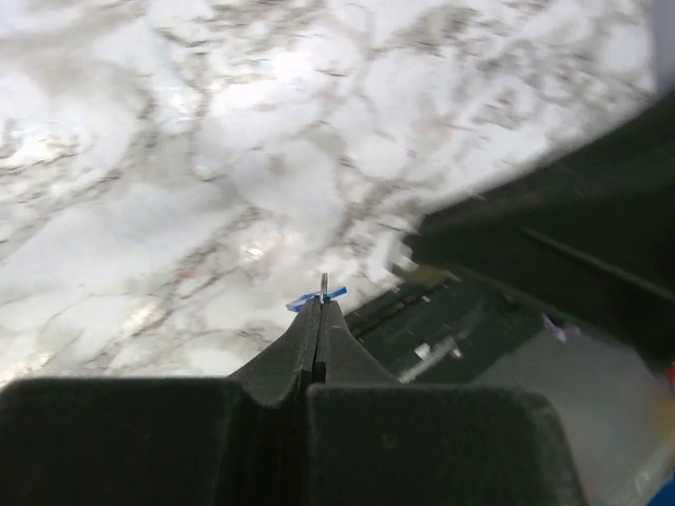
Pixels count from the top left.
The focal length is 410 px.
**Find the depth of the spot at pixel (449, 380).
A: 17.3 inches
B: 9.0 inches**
A

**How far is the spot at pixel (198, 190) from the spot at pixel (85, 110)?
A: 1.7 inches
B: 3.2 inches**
B

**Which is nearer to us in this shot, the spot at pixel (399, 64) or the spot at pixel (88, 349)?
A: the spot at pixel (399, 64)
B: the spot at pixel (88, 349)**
B

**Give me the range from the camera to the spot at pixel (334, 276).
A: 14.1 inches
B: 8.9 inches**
A

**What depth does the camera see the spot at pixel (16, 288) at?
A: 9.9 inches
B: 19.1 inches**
A

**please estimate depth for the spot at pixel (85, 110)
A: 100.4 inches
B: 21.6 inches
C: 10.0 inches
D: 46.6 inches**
C

